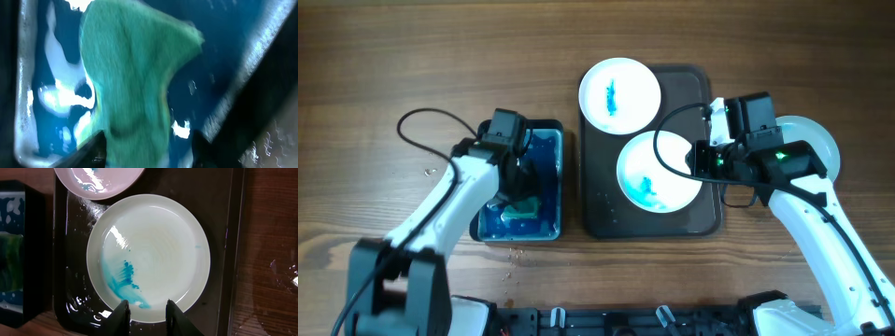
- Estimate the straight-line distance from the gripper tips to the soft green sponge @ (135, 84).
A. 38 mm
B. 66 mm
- A
